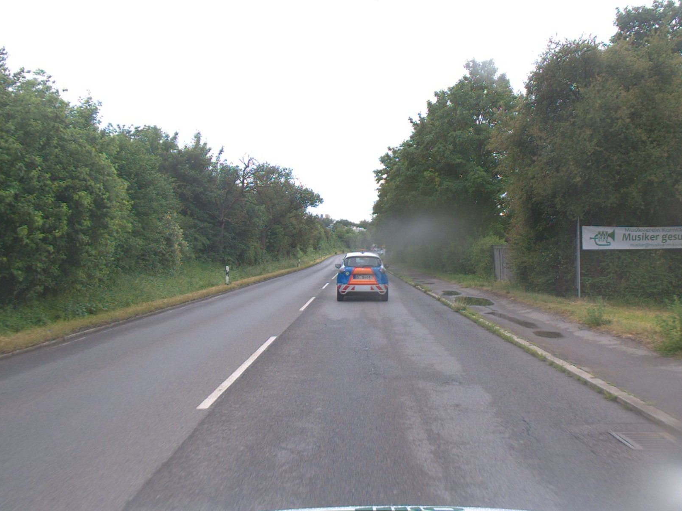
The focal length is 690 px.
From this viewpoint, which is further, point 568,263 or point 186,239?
point 186,239

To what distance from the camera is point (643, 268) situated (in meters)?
20.9

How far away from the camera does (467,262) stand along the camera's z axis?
3949 centimetres

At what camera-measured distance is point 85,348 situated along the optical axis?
13.2 m

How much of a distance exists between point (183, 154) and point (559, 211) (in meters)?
33.8

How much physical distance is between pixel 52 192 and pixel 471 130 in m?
33.1

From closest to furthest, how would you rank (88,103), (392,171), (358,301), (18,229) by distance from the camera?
(18,229)
(358,301)
(88,103)
(392,171)

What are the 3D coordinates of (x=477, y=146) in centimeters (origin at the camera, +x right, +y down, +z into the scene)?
(978, -747, 4900)

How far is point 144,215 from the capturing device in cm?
3126

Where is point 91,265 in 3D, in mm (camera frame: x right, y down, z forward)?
(-6908, 267, 19475)

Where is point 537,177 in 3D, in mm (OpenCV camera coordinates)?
(5819, -2204, 20110)

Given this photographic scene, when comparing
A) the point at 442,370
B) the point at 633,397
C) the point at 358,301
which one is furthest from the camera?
the point at 358,301

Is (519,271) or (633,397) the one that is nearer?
(633,397)

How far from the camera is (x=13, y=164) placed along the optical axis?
1631 centimetres

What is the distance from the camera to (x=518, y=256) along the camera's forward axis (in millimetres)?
24153

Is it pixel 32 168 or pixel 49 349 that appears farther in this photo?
pixel 32 168

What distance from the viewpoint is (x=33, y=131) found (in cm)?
1746

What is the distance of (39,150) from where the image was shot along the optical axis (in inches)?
674

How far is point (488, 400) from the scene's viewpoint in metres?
7.50

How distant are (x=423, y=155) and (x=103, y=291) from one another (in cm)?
2817

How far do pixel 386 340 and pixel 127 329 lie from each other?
7410 millimetres

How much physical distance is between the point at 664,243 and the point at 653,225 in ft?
2.59

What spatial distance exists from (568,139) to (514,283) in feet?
28.6
